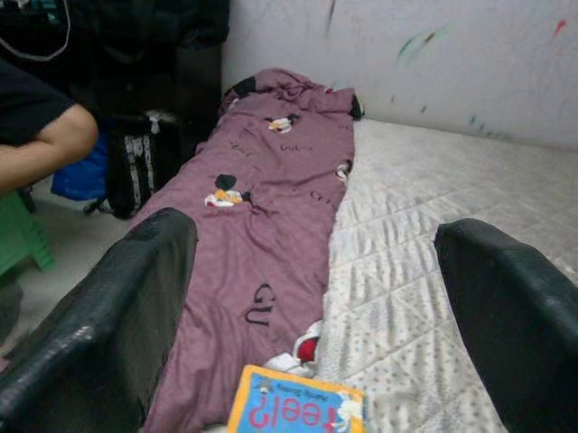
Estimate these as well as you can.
camera depth of the spot at pixel <479, 413>:
49 centimetres
camera depth of the spot at pixel <353, 180>:
100 centimetres
camera depth of the spot at pixel <250, 406>:
46 centimetres
camera depth of the spot at pixel <324, 89>:
139 centimetres
camera depth of the spot at pixel <302, 198>:
85 centimetres
